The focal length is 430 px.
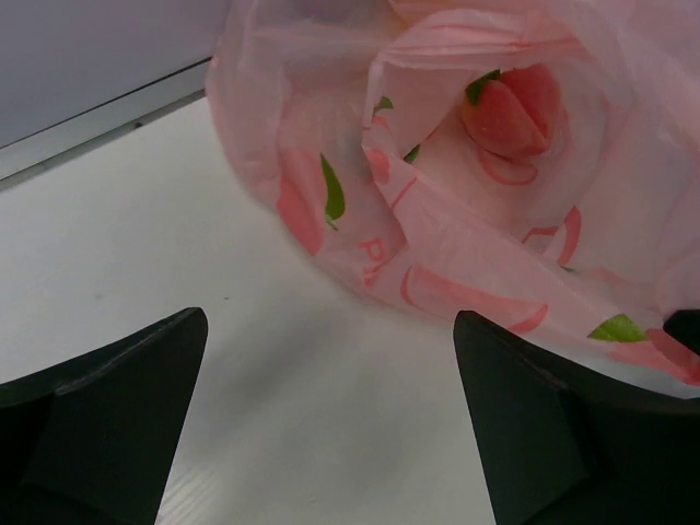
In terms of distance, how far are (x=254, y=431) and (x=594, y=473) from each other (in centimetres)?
21.8

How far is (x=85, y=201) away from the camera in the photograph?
0.913ft

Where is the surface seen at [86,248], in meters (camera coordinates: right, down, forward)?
(-0.164, -0.013, 0.268)

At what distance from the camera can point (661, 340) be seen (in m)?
0.217

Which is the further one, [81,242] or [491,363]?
[81,242]

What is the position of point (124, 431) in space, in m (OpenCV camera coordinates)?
(-0.050, 0.037, 0.096)

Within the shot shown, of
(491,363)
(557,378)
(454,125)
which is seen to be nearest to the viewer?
(557,378)

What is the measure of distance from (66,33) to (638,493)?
0.319 metres

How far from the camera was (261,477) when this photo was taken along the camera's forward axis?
0.807 ft

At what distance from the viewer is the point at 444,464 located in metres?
0.273

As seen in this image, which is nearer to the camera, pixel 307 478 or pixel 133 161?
pixel 307 478

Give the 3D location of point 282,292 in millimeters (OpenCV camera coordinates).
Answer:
(-42, 15, 286)

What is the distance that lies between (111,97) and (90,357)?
0.271m

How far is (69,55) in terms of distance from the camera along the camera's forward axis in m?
0.254

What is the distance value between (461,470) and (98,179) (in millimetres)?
307

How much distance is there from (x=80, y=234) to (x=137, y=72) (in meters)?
0.124

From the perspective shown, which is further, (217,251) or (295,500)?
(217,251)

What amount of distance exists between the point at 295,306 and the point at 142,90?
19.8 cm

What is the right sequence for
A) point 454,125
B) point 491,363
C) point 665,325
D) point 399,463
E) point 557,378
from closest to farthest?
point 557,378
point 491,363
point 665,325
point 399,463
point 454,125

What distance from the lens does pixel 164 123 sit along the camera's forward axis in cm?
31.3

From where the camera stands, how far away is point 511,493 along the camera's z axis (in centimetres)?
10.0

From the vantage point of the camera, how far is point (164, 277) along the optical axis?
272 mm

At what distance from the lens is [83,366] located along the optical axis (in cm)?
9.0
